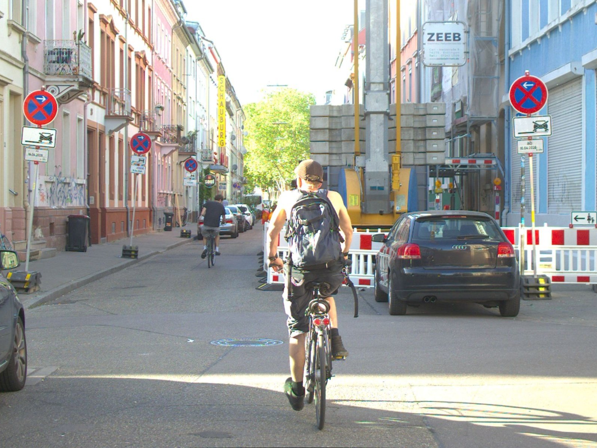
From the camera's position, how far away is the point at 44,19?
32.1 m

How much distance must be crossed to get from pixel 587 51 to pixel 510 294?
9.38m

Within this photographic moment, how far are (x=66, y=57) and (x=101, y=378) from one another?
2482cm

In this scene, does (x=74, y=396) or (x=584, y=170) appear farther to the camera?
(x=584, y=170)

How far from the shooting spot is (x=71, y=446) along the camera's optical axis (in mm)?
8010

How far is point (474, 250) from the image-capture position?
16.8 meters

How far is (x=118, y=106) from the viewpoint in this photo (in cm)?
4491

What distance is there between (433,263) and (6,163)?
14.2 meters

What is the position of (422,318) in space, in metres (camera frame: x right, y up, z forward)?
(1.64, -1.23, 16.89)

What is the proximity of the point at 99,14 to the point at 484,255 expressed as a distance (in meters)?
26.0

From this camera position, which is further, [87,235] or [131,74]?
[131,74]

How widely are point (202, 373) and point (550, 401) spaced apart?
3102 millimetres

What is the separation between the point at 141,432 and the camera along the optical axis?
8434 millimetres

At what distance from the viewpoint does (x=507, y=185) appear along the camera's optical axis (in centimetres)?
3444

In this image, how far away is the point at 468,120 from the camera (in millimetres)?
34998

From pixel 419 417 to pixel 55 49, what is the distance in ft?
84.7

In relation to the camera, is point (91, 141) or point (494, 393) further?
point (91, 141)

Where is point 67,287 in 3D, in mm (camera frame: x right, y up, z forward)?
(-4045, -1106, 22369)

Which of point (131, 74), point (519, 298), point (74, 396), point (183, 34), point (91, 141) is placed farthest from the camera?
point (183, 34)

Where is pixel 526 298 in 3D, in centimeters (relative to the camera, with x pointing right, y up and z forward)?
(304, -98, 1706)

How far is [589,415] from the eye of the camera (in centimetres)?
939

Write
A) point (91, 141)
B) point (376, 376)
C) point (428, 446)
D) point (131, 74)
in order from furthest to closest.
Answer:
point (131, 74) → point (91, 141) → point (376, 376) → point (428, 446)

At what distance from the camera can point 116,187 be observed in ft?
147
